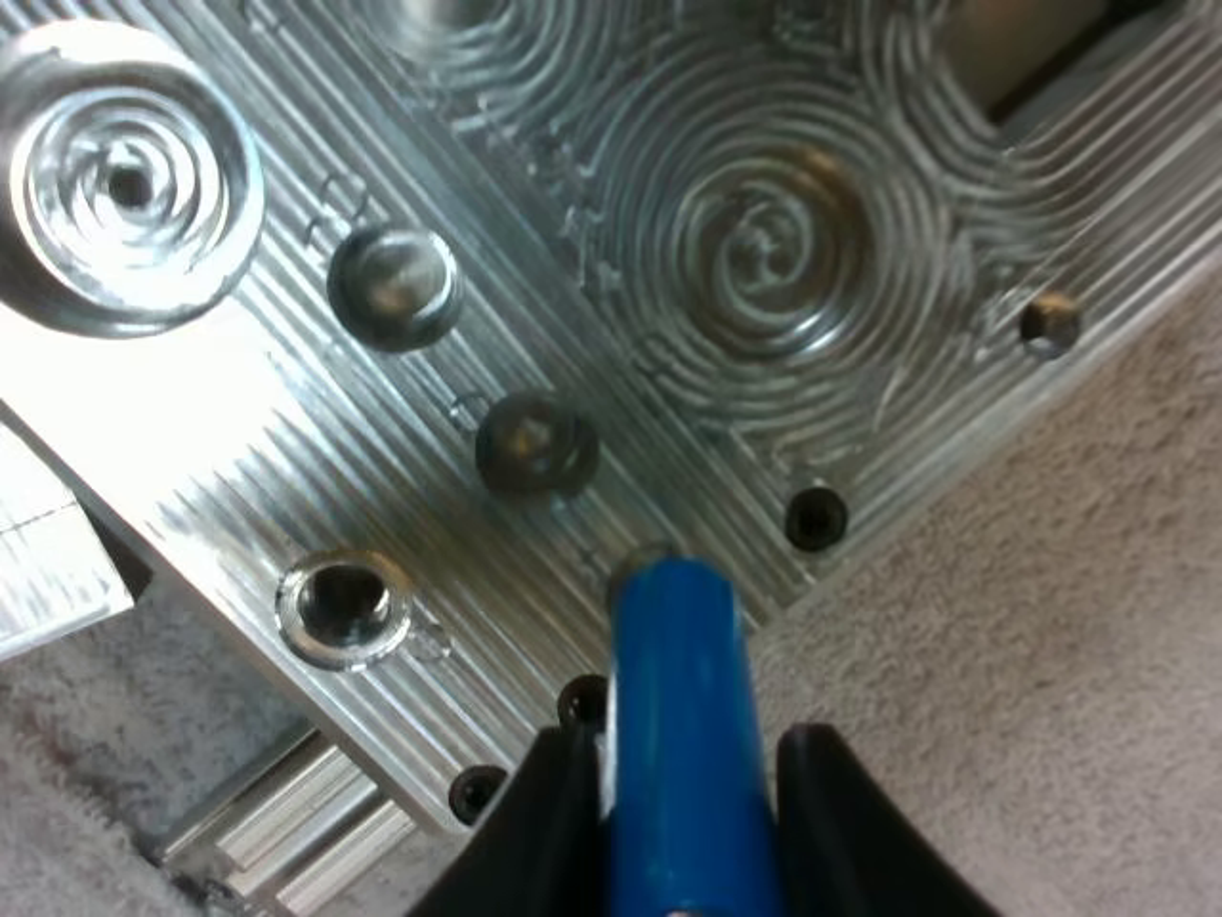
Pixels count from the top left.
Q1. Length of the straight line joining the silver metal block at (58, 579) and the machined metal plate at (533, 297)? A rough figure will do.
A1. 4 in

